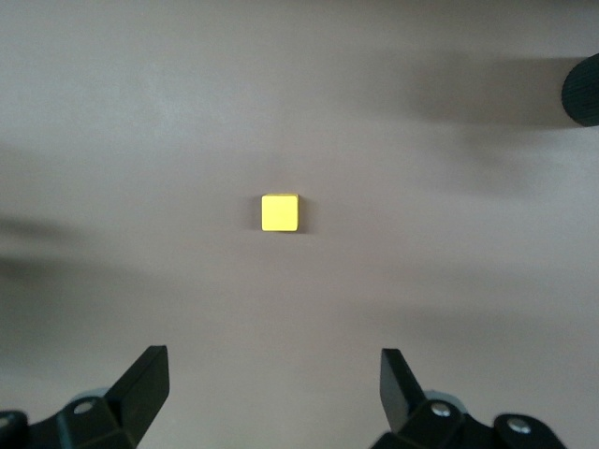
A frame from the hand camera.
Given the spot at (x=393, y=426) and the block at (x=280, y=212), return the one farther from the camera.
the block at (x=280, y=212)
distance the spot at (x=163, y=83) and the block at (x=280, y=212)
263 mm
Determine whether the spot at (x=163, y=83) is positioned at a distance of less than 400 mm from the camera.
no
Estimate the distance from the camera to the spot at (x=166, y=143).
550 mm
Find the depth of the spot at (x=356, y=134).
532 mm
